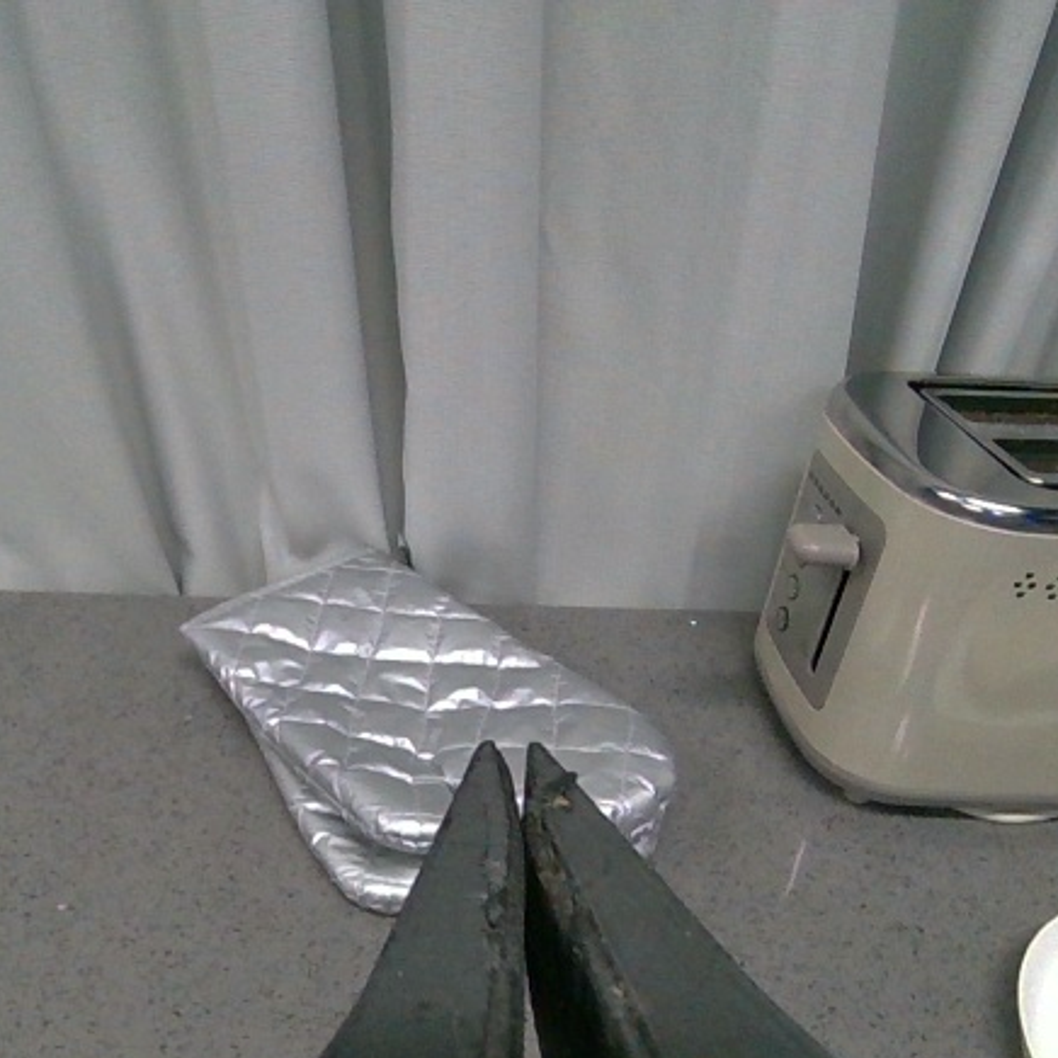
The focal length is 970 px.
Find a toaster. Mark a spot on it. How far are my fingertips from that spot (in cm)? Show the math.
Where the fingertips would meet: at (502, 772), depth ≈ 10.2 cm
Toaster: at (969, 632), depth ≈ 43.3 cm
Ahead = object depth − fingertip depth = 43.3 − 10.2 = 33.1 cm
Right of the fingertips ≈ 24.4 cm
Down from the fingertips ≈ -0.3 cm
Total distance = √(ahead² + right² + down²) = √(33.1² + 24.4² + (-0.3)²) = 41.1 cm
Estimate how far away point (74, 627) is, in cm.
62.5
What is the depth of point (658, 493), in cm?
61.5
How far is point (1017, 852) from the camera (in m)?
0.484
